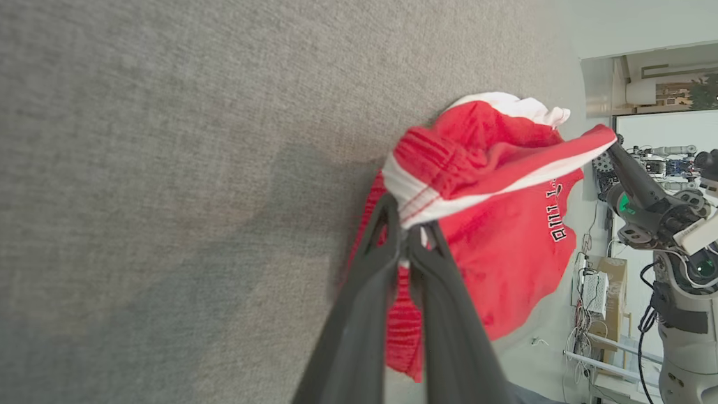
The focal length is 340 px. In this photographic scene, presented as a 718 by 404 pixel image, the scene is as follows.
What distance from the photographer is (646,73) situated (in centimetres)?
369.8

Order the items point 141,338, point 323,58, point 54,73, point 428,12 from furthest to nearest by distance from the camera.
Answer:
point 428,12
point 323,58
point 141,338
point 54,73

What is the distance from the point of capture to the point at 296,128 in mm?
126

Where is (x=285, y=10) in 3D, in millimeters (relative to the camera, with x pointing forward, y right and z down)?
(116, -25, -66)

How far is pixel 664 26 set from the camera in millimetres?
790

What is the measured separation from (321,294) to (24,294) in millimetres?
92

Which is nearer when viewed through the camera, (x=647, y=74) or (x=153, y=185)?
(x=153, y=185)

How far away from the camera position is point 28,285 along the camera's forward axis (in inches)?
3.26

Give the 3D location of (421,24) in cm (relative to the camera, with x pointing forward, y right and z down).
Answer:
(17.2, 3.2, -9.3)

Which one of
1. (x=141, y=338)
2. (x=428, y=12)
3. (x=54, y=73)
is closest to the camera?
(x=54, y=73)

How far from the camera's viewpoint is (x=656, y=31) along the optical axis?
823 mm

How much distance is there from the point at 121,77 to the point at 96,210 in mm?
34

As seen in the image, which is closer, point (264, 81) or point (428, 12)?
point (264, 81)

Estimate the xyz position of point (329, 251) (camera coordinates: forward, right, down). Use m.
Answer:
(0.148, -0.012, 0.021)

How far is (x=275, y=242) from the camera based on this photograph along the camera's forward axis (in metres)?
0.13

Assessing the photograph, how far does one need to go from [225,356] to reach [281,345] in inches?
0.92

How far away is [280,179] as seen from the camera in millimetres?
125

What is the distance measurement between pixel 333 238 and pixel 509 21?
0.25 m

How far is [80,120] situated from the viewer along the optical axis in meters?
0.08

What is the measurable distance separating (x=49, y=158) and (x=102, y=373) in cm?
5.9

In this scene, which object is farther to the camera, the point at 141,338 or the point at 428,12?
the point at 428,12

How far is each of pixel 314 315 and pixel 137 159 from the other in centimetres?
9.0

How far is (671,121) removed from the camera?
3127 mm
